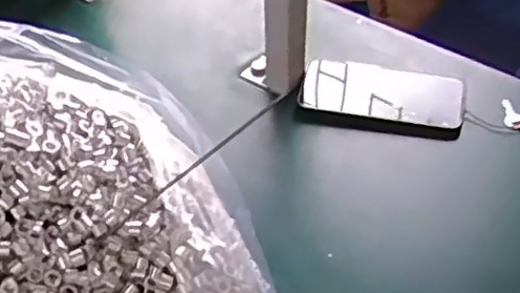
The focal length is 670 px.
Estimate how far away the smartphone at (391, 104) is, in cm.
68.5
